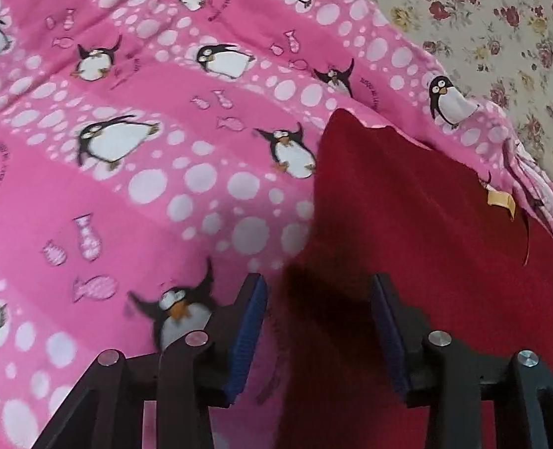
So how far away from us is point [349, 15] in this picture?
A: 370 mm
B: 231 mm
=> B
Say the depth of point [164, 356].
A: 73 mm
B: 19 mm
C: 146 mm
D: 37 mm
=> A
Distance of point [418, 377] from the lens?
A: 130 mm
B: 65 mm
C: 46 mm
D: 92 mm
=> B
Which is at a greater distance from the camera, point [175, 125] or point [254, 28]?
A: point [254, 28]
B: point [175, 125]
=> A
